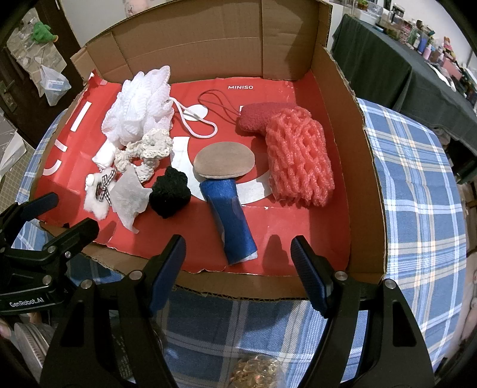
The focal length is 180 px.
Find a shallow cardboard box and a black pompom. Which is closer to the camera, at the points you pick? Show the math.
Shallow cardboard box: pixel (206, 39), depth ≈ 18.0 cm
Black pompom: pixel (169, 195), depth ≈ 14.0 cm
Compare the depths: 14.0 < 18.0
Closer: black pompom
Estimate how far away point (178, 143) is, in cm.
19.2
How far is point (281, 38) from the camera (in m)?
0.168
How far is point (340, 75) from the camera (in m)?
0.119
